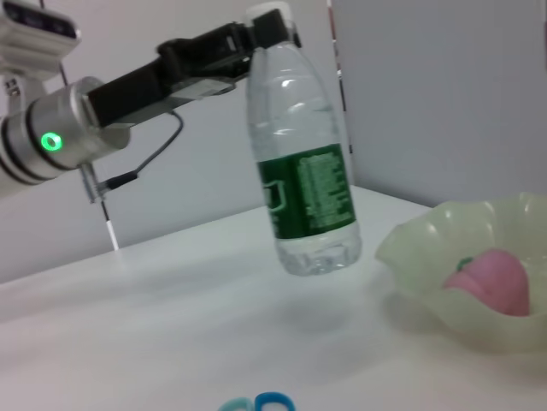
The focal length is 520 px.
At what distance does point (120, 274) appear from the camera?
64.8cm

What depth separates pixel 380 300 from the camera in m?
0.466

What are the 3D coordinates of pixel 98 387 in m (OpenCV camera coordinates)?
(-0.143, 0.143, 0.414)

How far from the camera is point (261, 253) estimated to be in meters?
0.632

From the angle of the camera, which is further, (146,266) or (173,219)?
(173,219)

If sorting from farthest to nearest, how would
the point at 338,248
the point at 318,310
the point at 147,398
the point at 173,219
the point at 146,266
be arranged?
the point at 173,219, the point at 146,266, the point at 318,310, the point at 147,398, the point at 338,248

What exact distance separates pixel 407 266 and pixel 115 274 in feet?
1.248

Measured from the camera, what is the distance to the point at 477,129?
1.905 ft

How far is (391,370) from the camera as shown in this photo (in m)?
0.369

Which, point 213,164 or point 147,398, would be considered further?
point 213,164

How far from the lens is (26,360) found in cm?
47.8

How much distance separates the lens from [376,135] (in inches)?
30.88

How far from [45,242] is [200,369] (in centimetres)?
42.1

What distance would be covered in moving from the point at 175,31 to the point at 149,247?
305mm

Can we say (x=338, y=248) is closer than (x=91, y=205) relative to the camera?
Yes

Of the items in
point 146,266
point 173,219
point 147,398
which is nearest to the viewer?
point 147,398

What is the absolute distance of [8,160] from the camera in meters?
0.395

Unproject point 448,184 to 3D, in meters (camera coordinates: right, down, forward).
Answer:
(0.213, -0.028, 0.655)

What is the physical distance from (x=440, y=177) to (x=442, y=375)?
35.8 centimetres

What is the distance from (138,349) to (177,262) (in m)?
0.201

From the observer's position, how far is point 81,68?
69.6 cm

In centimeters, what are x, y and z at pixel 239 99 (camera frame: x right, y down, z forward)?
(-5.9, -16.2, 78.3)

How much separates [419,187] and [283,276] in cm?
26.9
